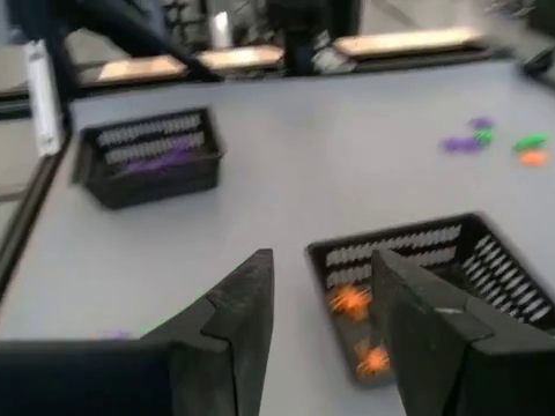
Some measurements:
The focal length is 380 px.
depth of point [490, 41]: 67.4 centimetres.
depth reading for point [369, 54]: 66.6 centimetres.
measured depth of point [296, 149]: 48.0 centimetres.
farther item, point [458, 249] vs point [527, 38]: Point [527, 38].
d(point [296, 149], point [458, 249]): 23.2 centimetres.
